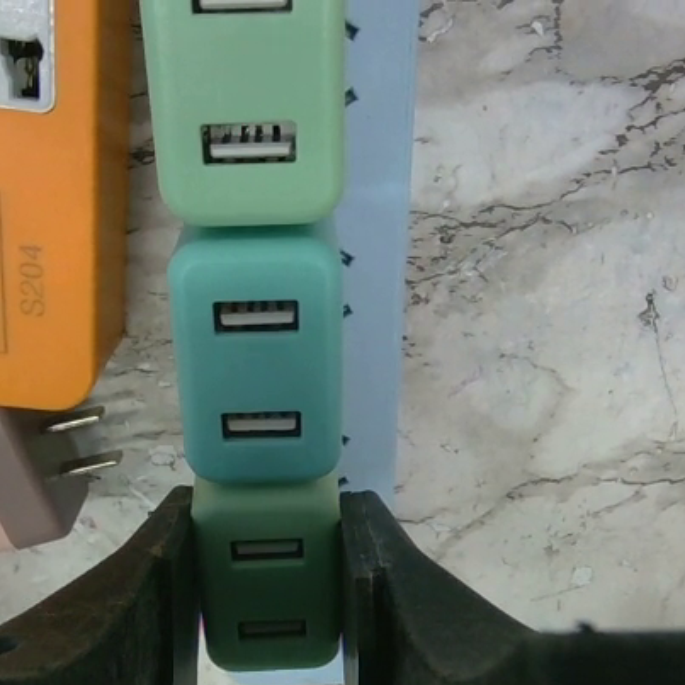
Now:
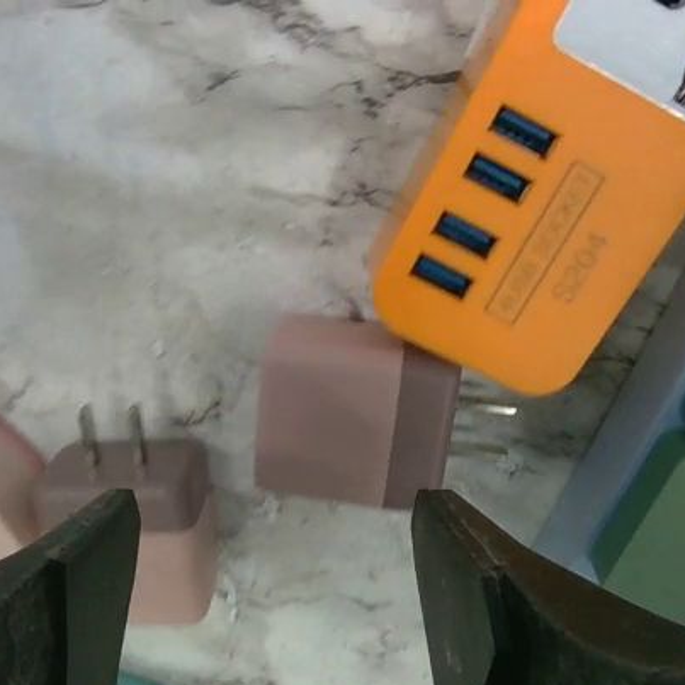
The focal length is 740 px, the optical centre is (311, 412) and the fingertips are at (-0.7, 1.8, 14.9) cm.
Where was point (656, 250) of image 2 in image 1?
[89, 238]
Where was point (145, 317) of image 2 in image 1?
out of view
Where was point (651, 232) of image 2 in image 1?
[73, 223]
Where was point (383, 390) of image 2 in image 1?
out of view
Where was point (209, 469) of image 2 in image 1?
out of view
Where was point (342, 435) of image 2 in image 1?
out of view
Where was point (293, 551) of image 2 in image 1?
[24, 598]
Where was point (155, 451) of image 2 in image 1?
out of view
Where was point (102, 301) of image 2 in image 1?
out of view
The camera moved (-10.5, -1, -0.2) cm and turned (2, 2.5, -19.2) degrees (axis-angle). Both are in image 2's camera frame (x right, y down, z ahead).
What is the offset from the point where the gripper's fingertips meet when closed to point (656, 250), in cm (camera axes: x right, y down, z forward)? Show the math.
Match in image 1: (89, 238)
Lens distortion: small
Without the rotation = (89, 238) rotated by (-2, -2.5, 19.2) degrees = (122, 194)
Parallax in x = 122 - 656 = -534 px
Pixels from centre = 122 - 311 = -189 px
Depth = (focal length * move right - pixels from centre * move ahead) / parallax = (740 * (-10.5) - (-189) * (-0.2)) / (-534) = (-7770 - 37.8) / (-534) = -7807.8 / (-534) = 14.6 cm
Right of the camera = (x - centre x) * depth / focal length = (656 - 311) * 14.6 / 740 = 6.8 cm
Down from the camera = (y - centre y) * depth / focal length = (250 - 412) * 14.6 / 740 = -3.2 cm
From the fingertips = (right, down, depth) - fingertips = (6.8, -3.2, 14.6) - (-0.7, 1.8, 14.9) = (7.5, -5.0, -0.3) cm
Would the fingertips close on that exact spot? no
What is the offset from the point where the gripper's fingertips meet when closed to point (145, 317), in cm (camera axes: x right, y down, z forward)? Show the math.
Match in image 1: out of view, so can't triangulate
Depth by eye ≈ 19.0 cm
Right of the camera = (x - centre x) * depth / focal length = (145 - 311) * 19.0 / 740 = -4.3 cm
Down from the camera = (y - centre y) * depth / focal length = (317 - 412) * 19.0 / 740 = -2.4 cm
From the fingertips = (right, down, depth) - fingertips = (-4.3, -2.4, 19.0) - (-0.7, 1.8, 14.9) = (-3.6, -4.2, 4.1) cm
Would the fingertips close on that exact spot? no
